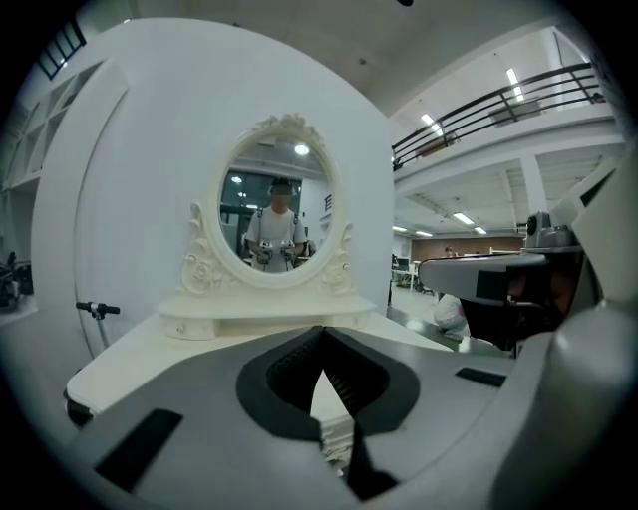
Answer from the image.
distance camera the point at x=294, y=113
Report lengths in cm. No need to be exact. Maybe 48 centimetres.
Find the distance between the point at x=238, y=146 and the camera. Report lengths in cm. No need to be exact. Depth: 44 centimetres.
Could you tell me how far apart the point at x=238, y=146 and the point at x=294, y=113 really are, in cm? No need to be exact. approx 27 centimetres
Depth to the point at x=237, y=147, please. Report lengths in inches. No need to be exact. It's 17 inches away.
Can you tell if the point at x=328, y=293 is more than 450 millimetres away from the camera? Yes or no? yes
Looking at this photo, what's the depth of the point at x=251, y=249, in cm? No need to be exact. About 52 centimetres from the camera.
